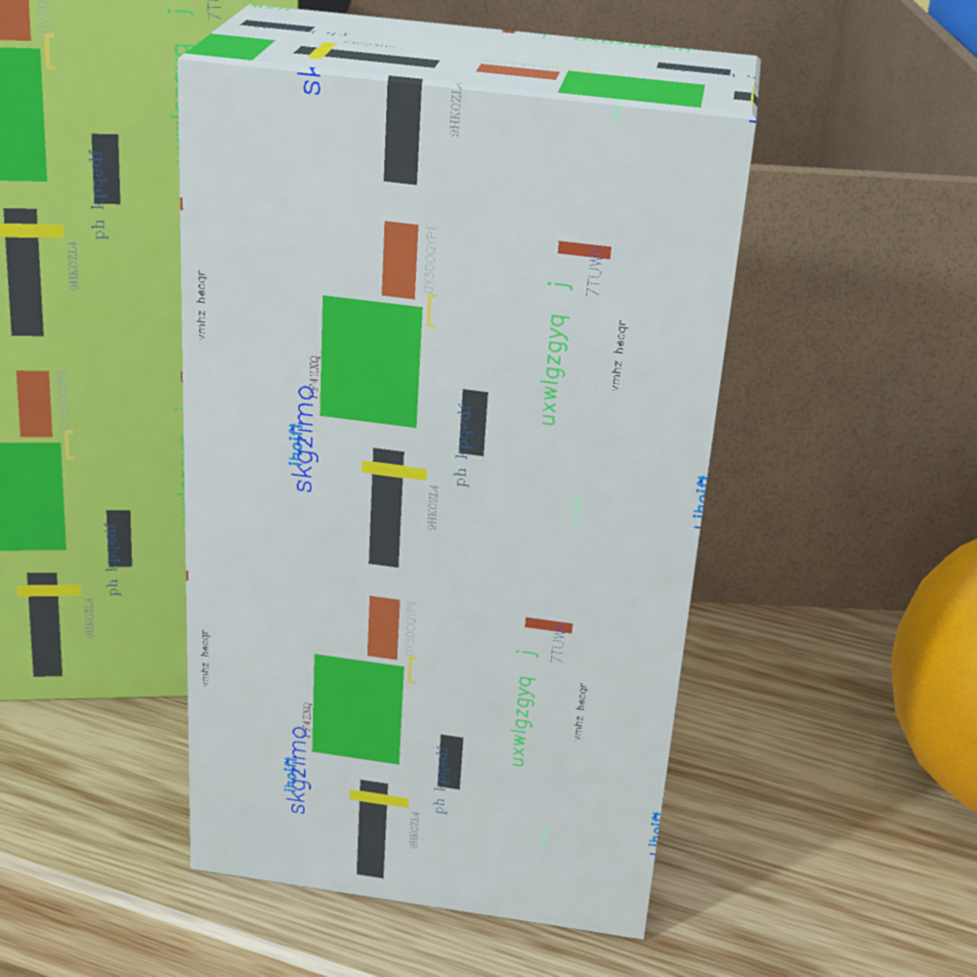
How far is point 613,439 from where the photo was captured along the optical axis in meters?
0.306

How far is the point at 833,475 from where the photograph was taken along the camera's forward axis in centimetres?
45.8

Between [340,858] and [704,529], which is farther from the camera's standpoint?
[704,529]

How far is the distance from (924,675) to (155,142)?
196 mm

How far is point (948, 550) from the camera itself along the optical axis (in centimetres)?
46.9

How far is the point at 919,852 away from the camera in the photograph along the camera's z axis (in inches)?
15.19

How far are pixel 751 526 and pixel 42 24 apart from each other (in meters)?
0.222

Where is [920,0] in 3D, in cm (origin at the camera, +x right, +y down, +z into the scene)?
(29.7, -33.5, 121.2)

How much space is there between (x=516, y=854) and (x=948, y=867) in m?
0.100

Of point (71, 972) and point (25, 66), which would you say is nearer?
point (25, 66)

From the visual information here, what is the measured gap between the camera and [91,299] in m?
0.370

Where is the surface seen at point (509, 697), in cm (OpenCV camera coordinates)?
(0.4, 3.9, 33.3)

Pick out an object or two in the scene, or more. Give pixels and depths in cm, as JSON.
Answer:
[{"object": "box", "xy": [447, 448], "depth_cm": 31.1}]

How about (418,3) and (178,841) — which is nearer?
(178,841)

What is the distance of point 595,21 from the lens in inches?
27.37

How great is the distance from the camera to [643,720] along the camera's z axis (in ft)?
1.085

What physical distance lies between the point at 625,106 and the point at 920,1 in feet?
3.304

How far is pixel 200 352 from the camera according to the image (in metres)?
0.310
